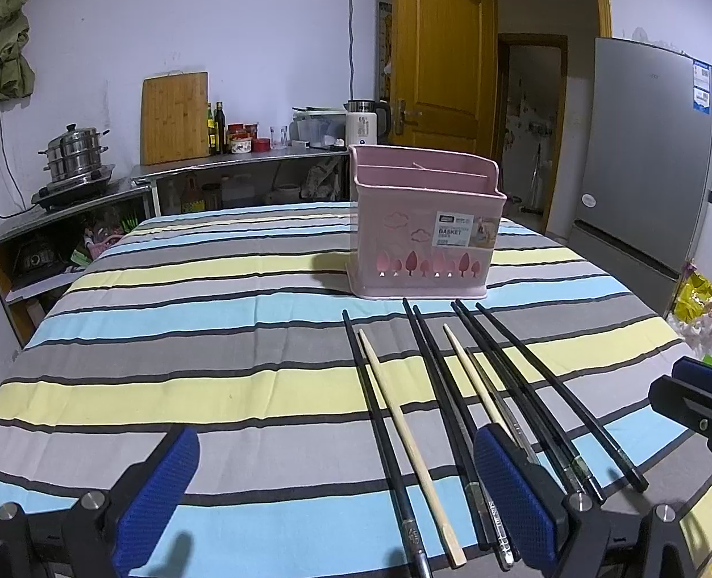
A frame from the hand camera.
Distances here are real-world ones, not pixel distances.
- the spot at column 64, row 300 ↔ the spot at column 290, row 84 distance: 1664mm
- the spot at column 479, row 555 ↔ the spot at column 86, row 198 distance: 1385mm
- the spot at column 555, row 117 ↔ the spot at column 629, row 311 distance: 3958mm
